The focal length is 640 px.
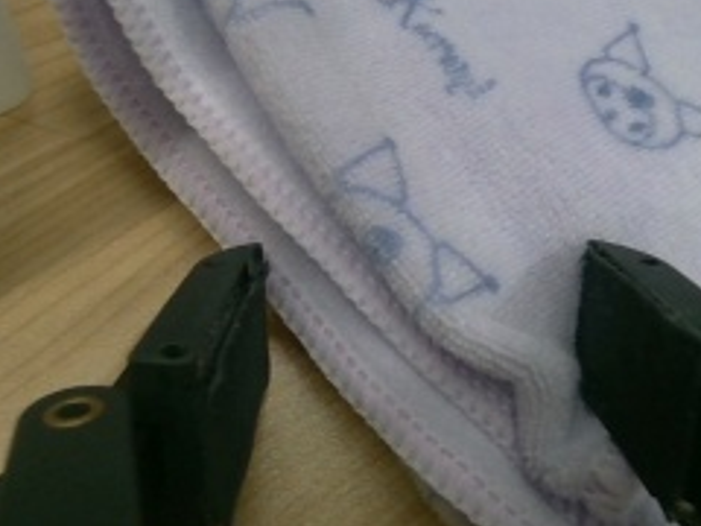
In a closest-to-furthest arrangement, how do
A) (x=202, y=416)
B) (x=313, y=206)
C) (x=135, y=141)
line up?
(x=202, y=416) < (x=313, y=206) < (x=135, y=141)

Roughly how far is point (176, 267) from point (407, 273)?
0.149ft

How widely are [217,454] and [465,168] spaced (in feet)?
0.188

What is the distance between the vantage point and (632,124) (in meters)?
0.108

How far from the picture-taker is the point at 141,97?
9.9 centimetres

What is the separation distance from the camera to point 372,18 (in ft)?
0.352

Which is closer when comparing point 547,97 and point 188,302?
point 188,302

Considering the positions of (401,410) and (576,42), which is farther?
(576,42)

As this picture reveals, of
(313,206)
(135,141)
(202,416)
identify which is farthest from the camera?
(135,141)

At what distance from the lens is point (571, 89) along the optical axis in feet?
0.358

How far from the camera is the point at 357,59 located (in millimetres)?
103

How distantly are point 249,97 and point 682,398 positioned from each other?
74mm

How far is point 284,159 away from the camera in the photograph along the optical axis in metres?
0.100

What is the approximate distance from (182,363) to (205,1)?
0.058 m

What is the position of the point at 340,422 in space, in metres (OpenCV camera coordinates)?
(-0.002, 0.026, 0.105)

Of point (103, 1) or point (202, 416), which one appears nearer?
point (202, 416)

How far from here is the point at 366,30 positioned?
0.347ft

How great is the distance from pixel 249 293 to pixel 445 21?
0.061 m

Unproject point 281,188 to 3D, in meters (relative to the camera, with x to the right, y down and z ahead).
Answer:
(-0.010, -0.011, 0.090)

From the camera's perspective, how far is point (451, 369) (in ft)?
0.285

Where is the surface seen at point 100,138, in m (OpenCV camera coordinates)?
(-0.048, -0.024, 0.123)

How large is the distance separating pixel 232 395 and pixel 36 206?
65mm

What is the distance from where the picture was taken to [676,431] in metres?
0.068
